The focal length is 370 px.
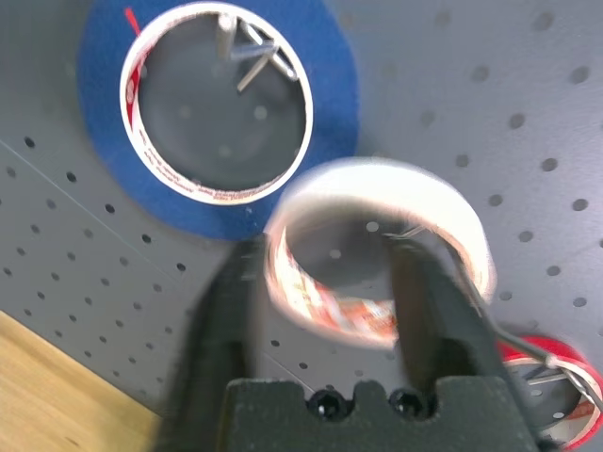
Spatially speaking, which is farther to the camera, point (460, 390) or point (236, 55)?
point (236, 55)

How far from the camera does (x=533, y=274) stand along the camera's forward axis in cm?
17.3

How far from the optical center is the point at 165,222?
17.5 centimetres

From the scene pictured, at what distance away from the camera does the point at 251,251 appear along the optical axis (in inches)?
4.52

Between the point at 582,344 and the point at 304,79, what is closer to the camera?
the point at 304,79

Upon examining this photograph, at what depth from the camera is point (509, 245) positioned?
0.168m

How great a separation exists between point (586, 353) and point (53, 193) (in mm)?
287

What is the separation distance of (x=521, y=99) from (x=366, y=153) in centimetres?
6.2

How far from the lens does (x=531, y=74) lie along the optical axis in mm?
137

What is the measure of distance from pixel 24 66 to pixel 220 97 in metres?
0.092

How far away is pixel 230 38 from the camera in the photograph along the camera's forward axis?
0.468 feet

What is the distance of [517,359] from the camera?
18.4 cm

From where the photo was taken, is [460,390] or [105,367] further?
[105,367]

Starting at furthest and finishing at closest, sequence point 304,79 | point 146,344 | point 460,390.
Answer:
point 146,344 → point 304,79 → point 460,390

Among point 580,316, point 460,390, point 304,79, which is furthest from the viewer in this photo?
point 580,316

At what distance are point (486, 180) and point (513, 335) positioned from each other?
0.284 ft

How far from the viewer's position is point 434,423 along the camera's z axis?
2.29 inches

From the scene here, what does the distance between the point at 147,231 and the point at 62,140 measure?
0.192 feet

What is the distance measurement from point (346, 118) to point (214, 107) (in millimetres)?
56

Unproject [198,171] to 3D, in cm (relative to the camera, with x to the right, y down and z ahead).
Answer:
(-4.6, -2.4, 17.1)

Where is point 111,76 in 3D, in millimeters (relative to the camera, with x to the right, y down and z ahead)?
(-76, -60, 149)

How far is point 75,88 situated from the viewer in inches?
6.49

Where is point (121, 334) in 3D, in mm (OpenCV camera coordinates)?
(-111, 70, 232)
